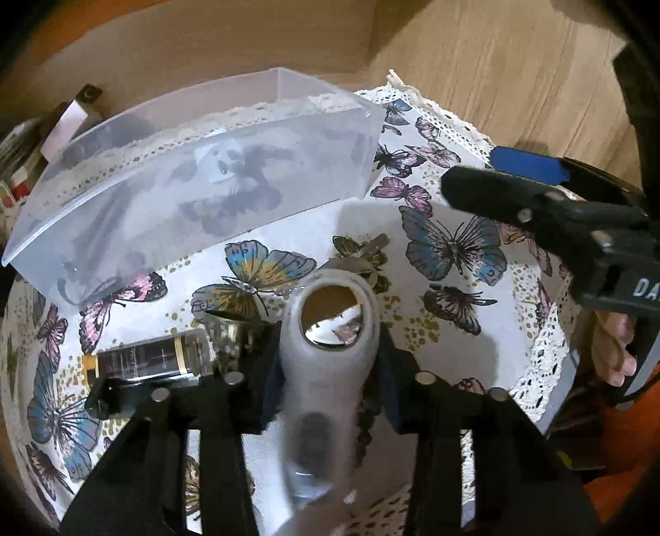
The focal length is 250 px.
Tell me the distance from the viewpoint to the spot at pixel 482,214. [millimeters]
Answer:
85 millimeters.
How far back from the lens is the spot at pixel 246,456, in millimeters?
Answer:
87 millimeters.
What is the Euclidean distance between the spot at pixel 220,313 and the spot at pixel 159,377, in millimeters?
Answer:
49 millimeters.
